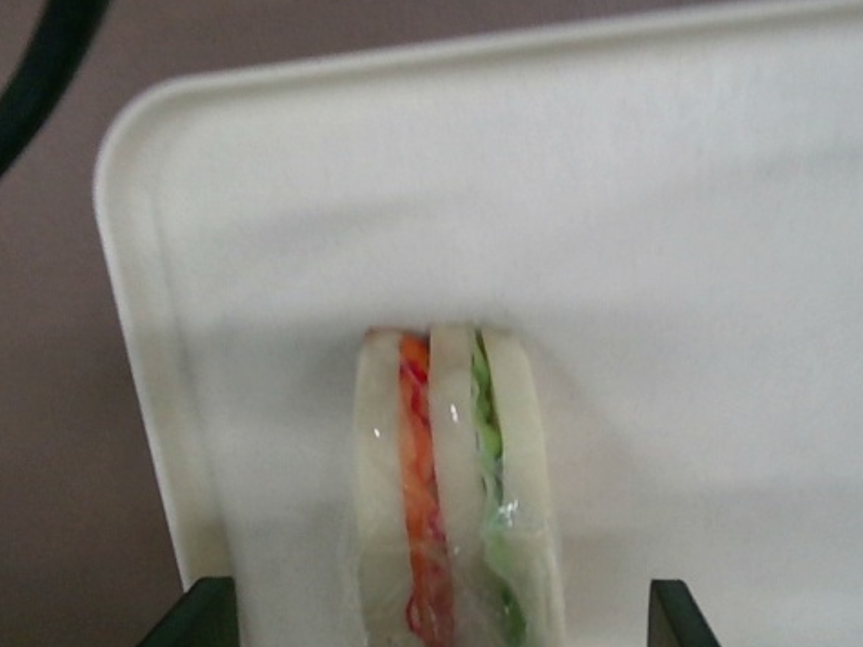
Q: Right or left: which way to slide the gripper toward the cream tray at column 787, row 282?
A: Looks like right.
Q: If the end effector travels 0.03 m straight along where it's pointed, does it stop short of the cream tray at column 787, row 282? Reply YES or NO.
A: YES.
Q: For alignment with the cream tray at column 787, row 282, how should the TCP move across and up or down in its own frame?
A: The in-plane displacement from the gripper axis to the cream tray at column 787, row 282 amounts to 0.094 m to the right and 0.068 m up.
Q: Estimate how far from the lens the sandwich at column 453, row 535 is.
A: About 0.166 m from the camera.
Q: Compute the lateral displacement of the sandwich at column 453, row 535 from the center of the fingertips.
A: Roughly 0.001 m to the right for the sandwich at column 453, row 535.
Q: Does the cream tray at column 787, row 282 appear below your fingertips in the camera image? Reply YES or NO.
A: NO.
